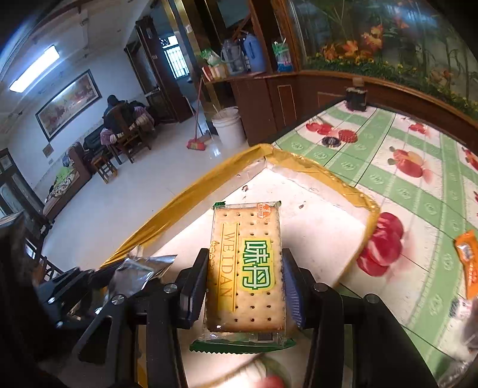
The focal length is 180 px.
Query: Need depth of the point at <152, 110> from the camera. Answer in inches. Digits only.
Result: 141.2
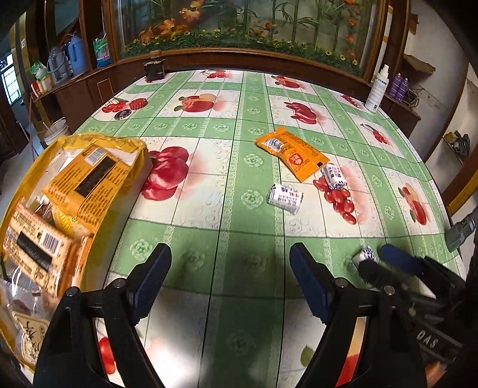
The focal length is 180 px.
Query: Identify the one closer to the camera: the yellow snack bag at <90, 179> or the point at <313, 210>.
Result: yellow snack bag at <90, 179>
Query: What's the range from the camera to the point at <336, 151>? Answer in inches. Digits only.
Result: 9.8
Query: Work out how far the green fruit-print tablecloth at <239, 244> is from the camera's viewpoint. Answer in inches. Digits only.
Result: 6.2
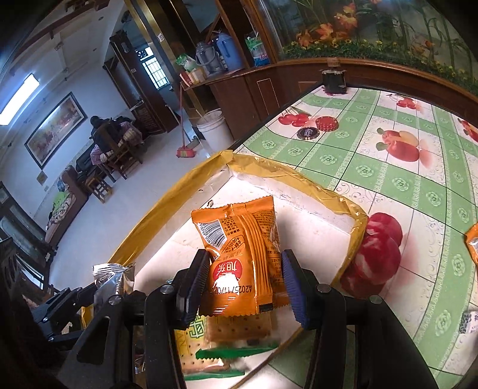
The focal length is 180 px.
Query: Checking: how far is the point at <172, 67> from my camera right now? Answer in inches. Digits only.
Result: 56.9
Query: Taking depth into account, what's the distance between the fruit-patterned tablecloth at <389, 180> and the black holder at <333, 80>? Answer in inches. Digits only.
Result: 12.2
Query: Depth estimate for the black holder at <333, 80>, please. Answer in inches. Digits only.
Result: 12.5
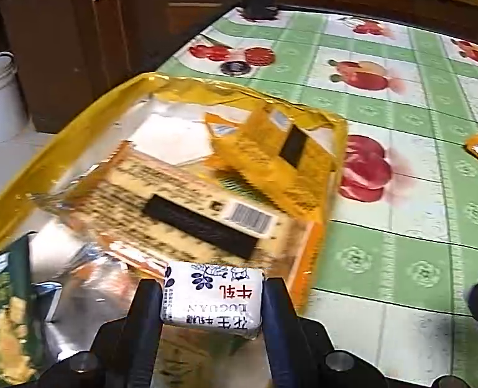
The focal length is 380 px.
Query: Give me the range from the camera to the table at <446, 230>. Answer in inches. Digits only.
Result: 9.9
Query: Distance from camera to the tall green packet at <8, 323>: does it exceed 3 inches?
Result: Yes.
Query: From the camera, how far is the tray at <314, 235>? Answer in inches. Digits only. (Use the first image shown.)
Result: 7.4
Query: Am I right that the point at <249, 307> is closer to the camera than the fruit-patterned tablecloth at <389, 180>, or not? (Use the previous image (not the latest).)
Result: Yes.
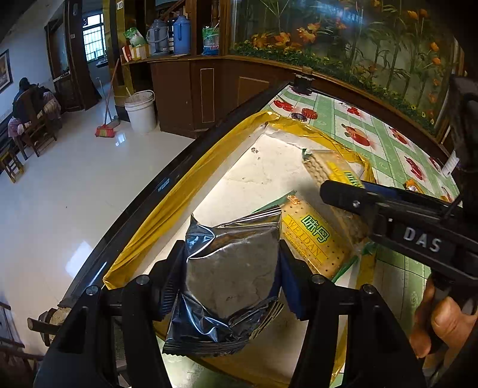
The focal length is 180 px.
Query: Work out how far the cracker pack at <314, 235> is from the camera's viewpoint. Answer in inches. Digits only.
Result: 6.1
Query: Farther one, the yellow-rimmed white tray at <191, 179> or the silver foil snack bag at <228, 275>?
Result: yellow-rimmed white tray
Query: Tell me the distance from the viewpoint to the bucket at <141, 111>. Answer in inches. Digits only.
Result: 57.1
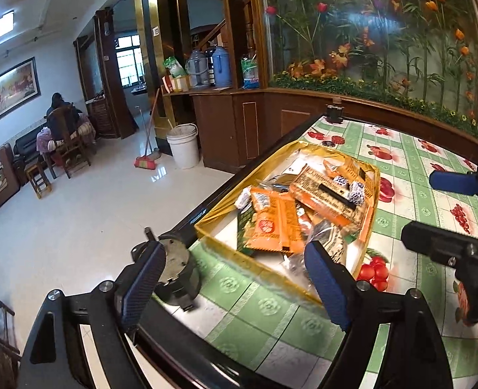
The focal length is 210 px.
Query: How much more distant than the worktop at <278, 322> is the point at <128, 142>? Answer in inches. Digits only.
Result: 107.2
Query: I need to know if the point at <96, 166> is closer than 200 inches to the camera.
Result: Yes.
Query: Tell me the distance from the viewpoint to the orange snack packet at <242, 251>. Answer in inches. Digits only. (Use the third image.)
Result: 4.0
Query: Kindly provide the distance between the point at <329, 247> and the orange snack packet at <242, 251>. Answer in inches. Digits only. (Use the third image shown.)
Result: 3.5
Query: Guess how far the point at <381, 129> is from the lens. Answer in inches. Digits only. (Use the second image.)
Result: 13.4
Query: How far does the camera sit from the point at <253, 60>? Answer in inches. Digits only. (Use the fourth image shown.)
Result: 17.6
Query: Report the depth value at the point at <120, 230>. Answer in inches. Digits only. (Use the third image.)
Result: 66.5
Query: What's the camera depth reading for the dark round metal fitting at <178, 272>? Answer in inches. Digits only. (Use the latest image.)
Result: 6.9
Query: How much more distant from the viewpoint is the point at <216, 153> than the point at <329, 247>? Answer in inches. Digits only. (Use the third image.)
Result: 2.9
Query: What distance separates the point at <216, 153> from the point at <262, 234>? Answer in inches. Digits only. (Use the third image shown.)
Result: 5.7
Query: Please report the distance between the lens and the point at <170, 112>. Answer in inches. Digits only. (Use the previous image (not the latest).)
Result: 57.1
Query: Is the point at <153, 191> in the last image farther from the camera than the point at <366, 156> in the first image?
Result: Yes.
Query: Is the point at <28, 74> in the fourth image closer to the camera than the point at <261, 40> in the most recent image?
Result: No.
